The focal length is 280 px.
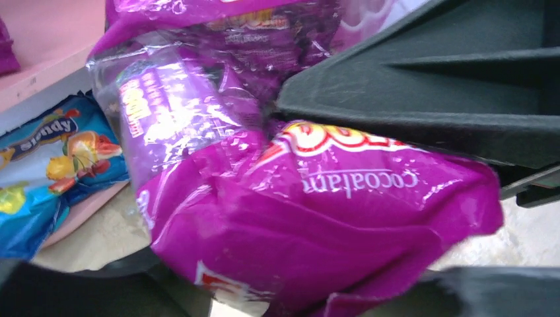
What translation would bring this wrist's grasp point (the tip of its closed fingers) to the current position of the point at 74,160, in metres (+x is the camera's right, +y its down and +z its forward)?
(-0.238, -0.025, 0.180)

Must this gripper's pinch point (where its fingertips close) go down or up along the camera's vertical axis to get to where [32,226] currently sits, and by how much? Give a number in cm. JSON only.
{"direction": "down", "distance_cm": 4.4}

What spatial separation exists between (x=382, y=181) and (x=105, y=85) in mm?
83

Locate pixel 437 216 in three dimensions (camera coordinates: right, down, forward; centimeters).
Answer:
(3.5, 1.3, 6.4)

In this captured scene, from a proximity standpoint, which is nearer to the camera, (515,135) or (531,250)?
(515,135)

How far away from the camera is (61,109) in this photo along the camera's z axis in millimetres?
378

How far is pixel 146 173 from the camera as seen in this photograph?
0.070m

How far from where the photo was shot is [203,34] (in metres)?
0.090

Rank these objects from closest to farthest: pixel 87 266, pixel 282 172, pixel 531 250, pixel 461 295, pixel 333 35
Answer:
1. pixel 461 295
2. pixel 282 172
3. pixel 333 35
4. pixel 87 266
5. pixel 531 250

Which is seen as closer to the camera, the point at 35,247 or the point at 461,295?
the point at 461,295

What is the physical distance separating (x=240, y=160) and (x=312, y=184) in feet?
0.061

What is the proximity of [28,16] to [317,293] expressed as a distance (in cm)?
39.0

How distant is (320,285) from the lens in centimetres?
6.6

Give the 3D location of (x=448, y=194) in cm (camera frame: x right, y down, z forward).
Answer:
(3.7, 0.8, 6.4)

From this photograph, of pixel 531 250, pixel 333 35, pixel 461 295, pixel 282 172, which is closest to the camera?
pixel 461 295

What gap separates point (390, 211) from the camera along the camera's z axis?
63 mm

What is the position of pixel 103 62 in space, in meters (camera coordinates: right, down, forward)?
(-0.055, -0.030, 0.085)

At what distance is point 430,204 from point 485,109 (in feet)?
0.129

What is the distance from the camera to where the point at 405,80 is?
3.42 inches

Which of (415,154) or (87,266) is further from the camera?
(87,266)

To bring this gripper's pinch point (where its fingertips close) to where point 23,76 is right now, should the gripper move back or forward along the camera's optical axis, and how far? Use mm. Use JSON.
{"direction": "forward", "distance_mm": 88}

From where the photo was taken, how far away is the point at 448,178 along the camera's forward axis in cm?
6.5

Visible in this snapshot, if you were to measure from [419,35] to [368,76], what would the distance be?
0.074 feet

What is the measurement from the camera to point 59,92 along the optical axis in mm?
416

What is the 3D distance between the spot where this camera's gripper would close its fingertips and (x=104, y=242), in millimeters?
306

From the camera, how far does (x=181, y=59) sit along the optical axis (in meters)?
0.082
